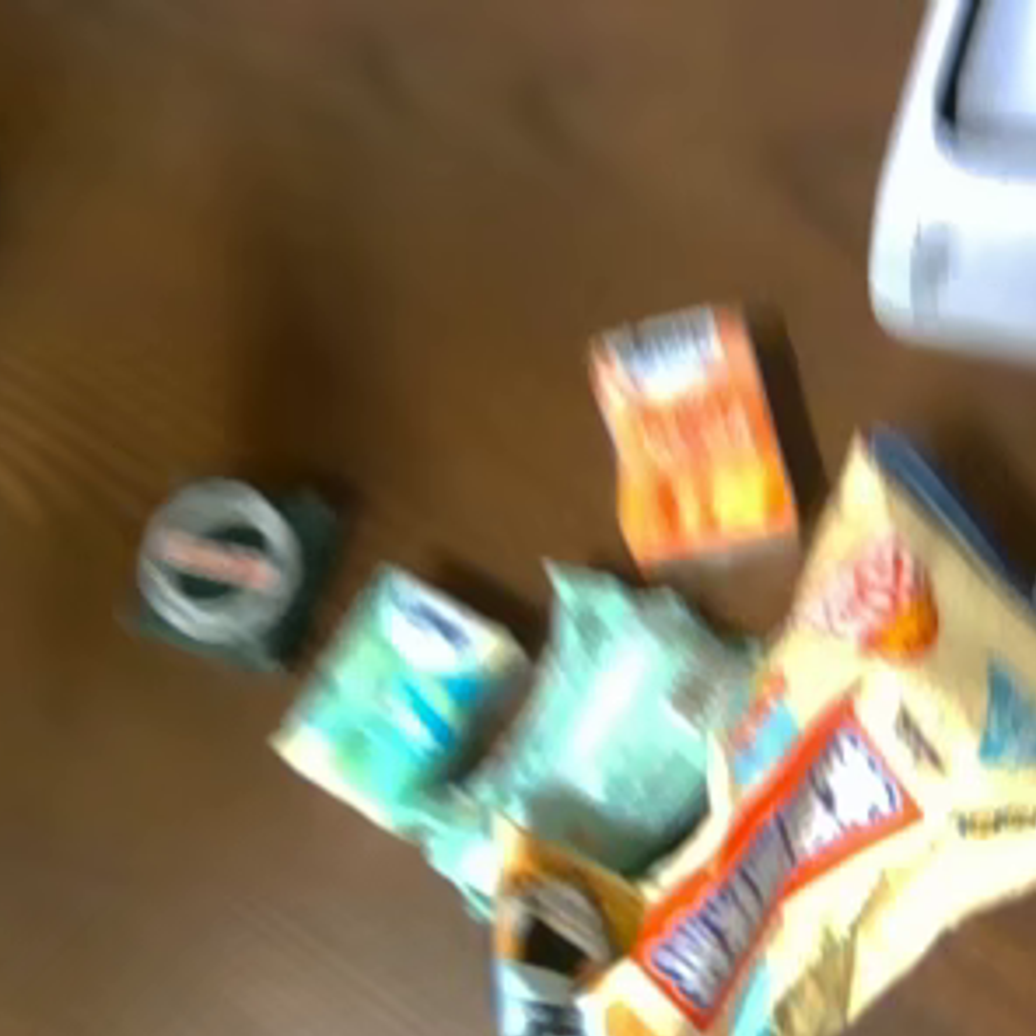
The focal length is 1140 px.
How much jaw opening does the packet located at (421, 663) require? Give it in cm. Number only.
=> 5.7
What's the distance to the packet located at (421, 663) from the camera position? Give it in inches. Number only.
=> 14.3
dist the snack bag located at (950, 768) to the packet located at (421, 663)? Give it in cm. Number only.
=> 15.8
